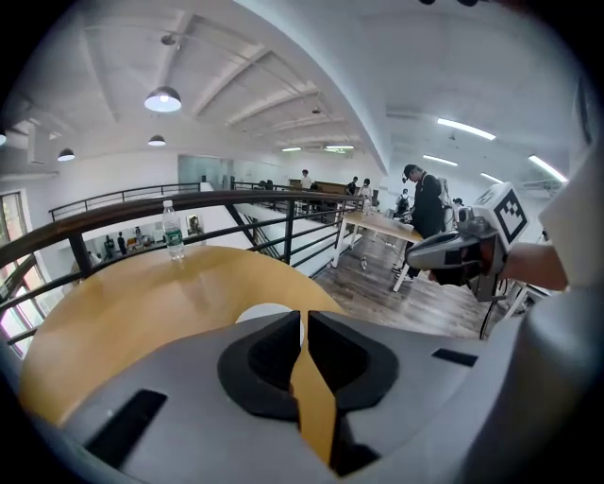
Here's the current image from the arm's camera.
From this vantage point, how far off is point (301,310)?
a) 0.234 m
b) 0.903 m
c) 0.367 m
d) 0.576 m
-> c
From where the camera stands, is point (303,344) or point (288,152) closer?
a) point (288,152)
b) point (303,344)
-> b
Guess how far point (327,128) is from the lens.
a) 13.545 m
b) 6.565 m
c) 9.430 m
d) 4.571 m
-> d
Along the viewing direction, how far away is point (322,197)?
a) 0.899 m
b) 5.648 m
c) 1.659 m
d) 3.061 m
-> c
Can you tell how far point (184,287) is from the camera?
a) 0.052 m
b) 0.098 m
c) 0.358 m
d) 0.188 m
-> c
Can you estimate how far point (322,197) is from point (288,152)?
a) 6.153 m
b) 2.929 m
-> a
